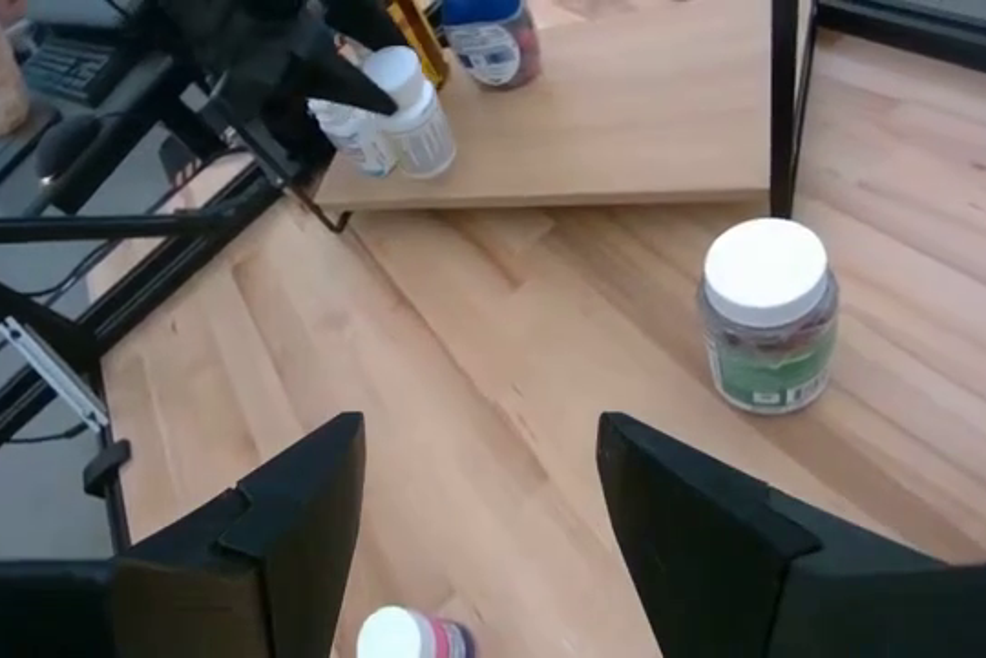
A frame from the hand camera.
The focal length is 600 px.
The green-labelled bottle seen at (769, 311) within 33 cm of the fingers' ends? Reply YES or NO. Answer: YES
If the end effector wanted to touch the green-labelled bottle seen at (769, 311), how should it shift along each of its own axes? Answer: right: 13.9 cm, down: 2.8 cm, forward: 15.4 cm
